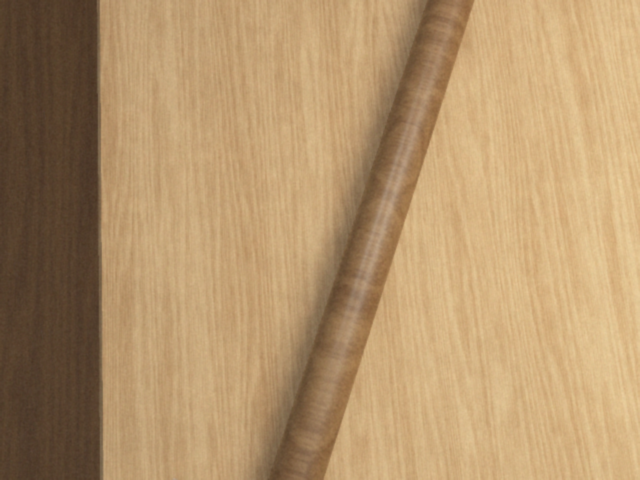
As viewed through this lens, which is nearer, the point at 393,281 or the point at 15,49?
the point at 393,281

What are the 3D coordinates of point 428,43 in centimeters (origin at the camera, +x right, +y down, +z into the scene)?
(5.8, -10.5, 60.5)

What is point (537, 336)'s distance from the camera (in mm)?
573

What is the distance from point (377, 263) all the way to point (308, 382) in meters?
0.069

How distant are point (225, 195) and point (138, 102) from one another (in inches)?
2.92

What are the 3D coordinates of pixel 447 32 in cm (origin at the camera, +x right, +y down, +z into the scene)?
(6.8, -11.1, 60.8)

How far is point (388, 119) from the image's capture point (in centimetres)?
59.8

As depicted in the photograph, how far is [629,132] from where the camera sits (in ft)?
2.012

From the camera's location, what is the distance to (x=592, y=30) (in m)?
0.636

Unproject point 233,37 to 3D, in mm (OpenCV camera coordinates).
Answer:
(-48, -113, 635)

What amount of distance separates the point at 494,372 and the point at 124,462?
187 mm

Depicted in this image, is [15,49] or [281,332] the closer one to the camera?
[281,332]

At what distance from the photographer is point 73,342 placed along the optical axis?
1.245 metres

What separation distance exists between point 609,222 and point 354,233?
13.7cm

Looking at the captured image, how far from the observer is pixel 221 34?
0.636 metres

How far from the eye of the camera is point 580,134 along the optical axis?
0.613 m

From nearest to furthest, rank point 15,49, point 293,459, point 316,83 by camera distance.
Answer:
1. point 293,459
2. point 316,83
3. point 15,49

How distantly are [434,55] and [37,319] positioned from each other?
2.542 feet

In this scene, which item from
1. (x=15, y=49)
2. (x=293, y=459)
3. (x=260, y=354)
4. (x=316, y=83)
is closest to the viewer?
(x=293, y=459)

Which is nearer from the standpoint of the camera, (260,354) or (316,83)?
(260,354)

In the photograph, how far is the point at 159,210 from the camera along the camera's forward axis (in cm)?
59.9

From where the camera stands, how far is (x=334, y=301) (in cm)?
55.7
